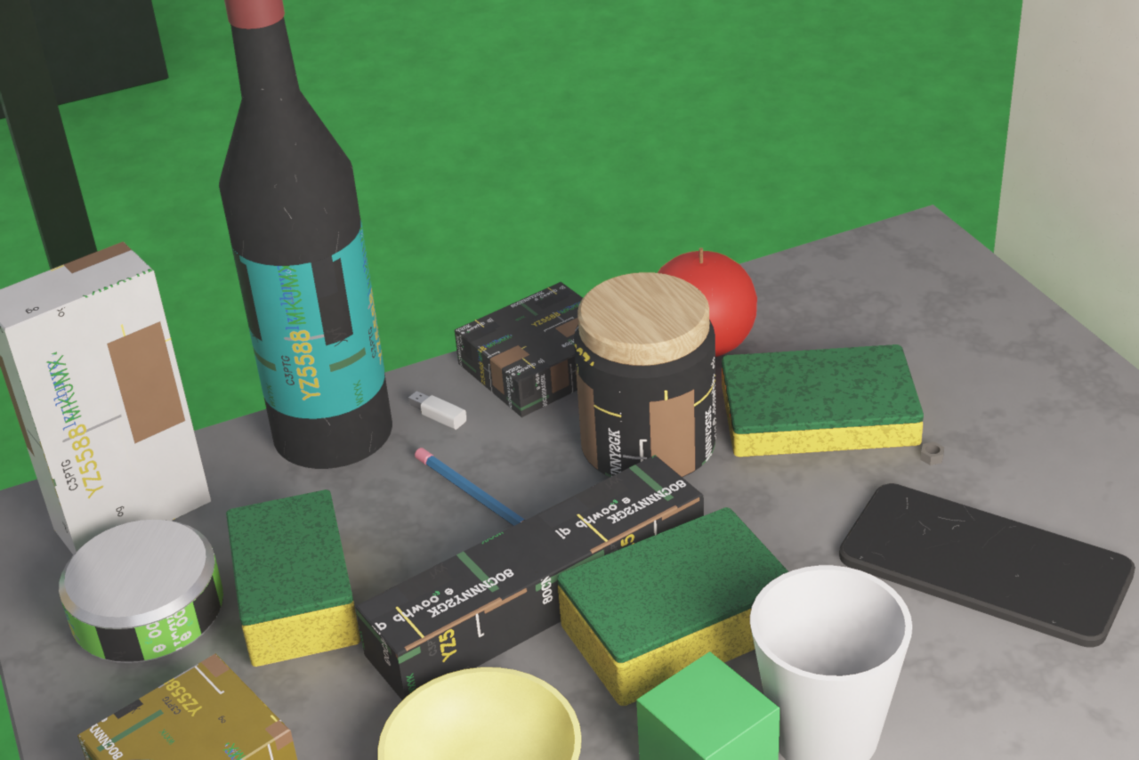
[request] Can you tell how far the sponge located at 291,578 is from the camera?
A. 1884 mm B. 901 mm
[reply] B.
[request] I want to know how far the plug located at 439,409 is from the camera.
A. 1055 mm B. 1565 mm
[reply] A.
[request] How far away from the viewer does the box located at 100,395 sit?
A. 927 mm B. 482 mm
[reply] A.
